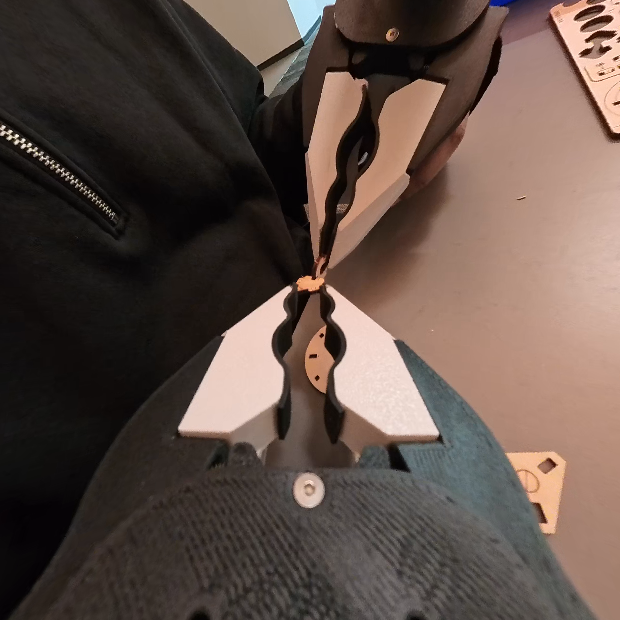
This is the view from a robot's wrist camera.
the spot at (348, 361) camera range = 8.4 cm
the small notched wooden hub at (311, 284)-the spot at (252, 304) closer to camera = the small notched wooden hub at (311, 284)
less depth (the spot at (552, 457) vs the spot at (229, 144)) = the spot at (552, 457)
measured distance the small notched wooden hub at (311, 284) to the spot at (184, 107) = 18.7 cm
the spot at (585, 404) depth estimate = 10.9 cm
sensor-to-spot at (184, 107) distance = 20.8 cm
lens-to-spot at (566, 61) distance = 20.1 cm
distance from the spot at (229, 144) to the spot at (348, 361) = 23.8 cm
